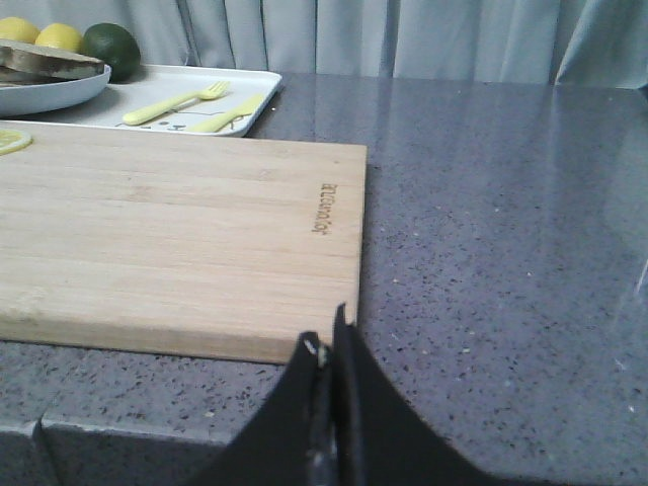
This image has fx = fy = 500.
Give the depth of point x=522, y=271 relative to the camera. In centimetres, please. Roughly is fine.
About 28 centimetres.

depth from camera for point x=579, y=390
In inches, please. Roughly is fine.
About 8 inches.

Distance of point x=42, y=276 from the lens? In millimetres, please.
About 237 millimetres.

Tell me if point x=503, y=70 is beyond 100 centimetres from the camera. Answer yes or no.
No.

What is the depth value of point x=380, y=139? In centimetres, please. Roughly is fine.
About 49 centimetres.

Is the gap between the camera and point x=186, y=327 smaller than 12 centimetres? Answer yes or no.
No.

